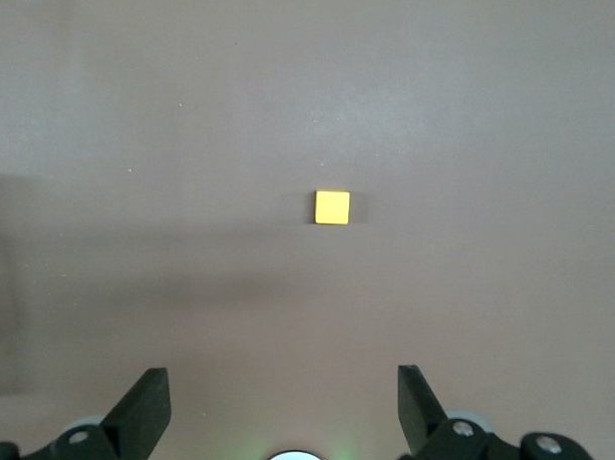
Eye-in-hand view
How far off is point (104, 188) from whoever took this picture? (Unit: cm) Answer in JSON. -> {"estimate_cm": 64.3}
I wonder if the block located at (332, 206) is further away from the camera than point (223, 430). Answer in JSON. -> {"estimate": false}
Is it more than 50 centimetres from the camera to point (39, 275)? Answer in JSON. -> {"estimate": true}
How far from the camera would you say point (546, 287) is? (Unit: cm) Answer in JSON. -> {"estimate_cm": 67.0}
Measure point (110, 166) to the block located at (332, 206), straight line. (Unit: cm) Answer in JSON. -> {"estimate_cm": 37.0}
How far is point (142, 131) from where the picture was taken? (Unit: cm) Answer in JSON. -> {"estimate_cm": 62.7}
